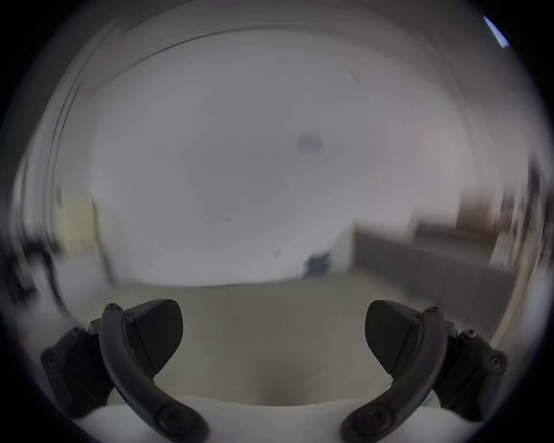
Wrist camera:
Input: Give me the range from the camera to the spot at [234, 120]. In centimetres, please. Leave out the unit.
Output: 92.7
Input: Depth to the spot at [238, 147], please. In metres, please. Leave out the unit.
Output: 0.967
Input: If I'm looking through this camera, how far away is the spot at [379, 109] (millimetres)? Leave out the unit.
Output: 1007
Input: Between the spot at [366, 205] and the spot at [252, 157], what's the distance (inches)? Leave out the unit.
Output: 35.0
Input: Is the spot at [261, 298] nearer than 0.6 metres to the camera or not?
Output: No.
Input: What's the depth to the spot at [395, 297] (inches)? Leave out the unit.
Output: 22.8
